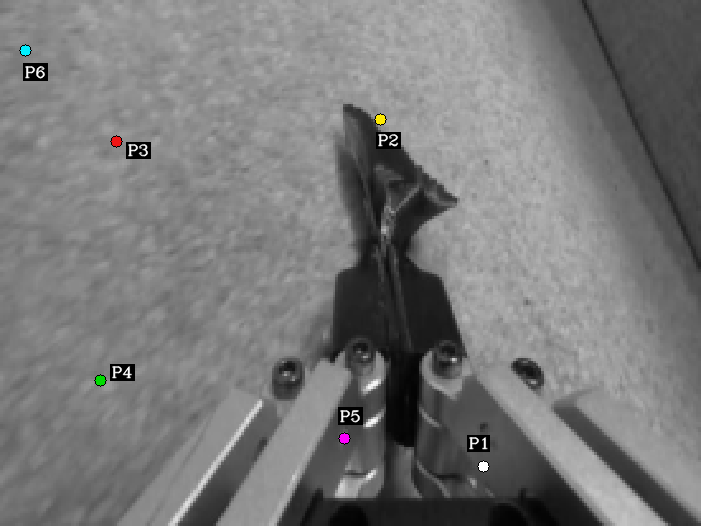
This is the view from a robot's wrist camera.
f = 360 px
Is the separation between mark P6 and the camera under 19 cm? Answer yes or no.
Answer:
Yes
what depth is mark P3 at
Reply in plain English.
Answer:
Its depth is about 12.0 cm.
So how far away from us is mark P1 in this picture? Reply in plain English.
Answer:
7.6 cm from the camera.
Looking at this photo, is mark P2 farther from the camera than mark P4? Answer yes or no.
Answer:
Yes
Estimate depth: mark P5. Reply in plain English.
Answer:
It's about 7.7 cm away.
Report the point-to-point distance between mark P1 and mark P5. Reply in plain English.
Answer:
approx 3.0 cm
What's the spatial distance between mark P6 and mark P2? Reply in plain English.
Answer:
roughly 14.5 cm
